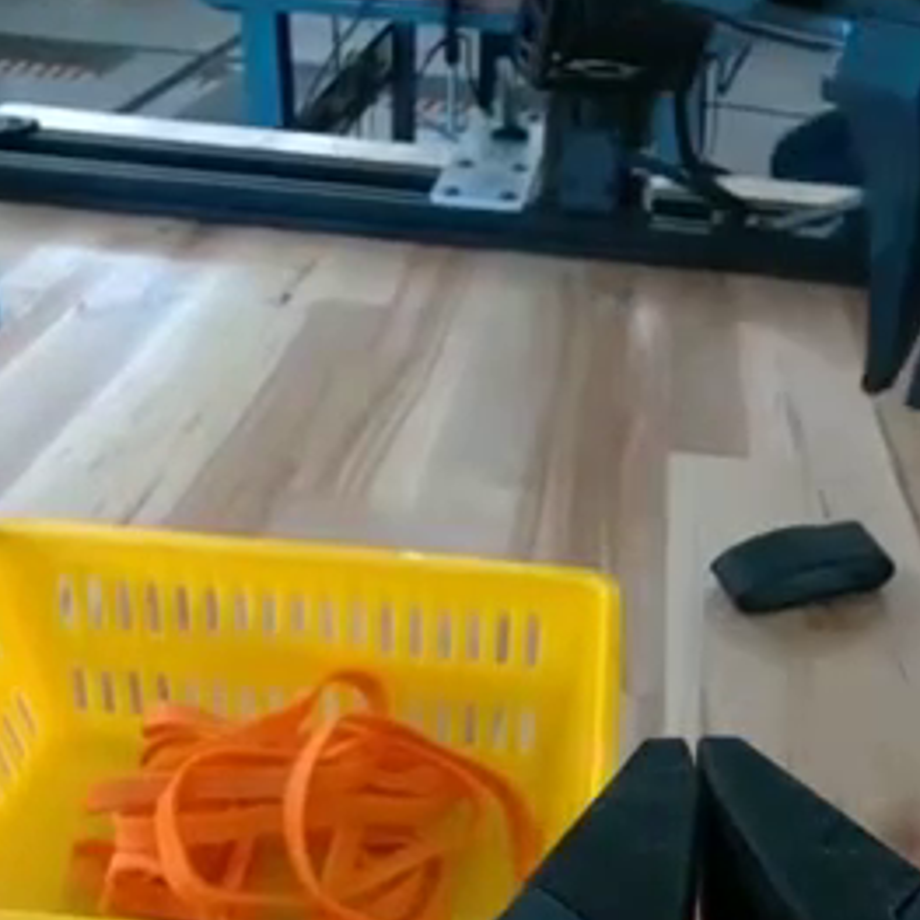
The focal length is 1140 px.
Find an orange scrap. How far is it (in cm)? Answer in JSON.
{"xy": [299, 813], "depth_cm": 23.1}
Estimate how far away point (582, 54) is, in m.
0.549
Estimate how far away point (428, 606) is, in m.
0.268
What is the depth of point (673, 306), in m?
0.558
